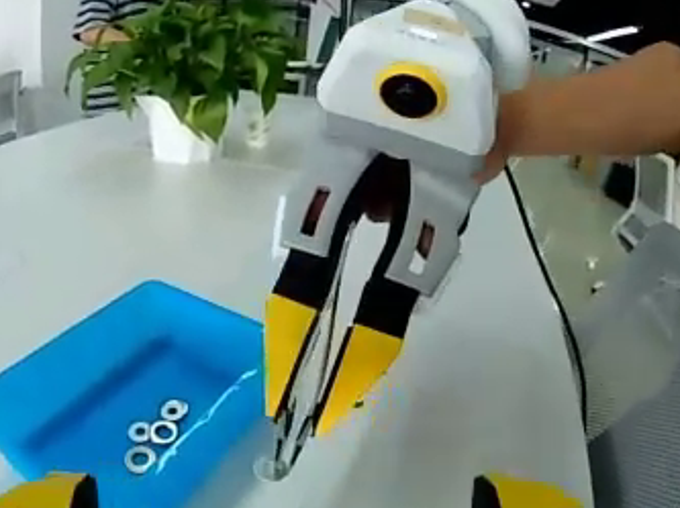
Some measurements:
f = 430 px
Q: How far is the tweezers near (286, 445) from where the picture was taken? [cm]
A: 16.2 centimeters.
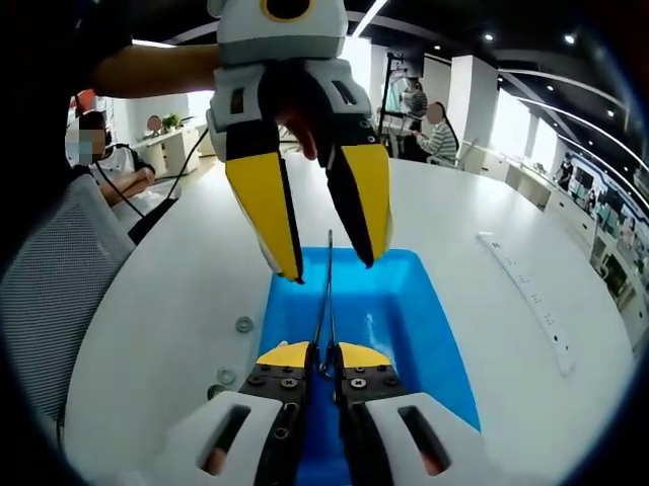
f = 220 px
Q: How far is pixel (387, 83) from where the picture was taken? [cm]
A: 131.4 centimeters.
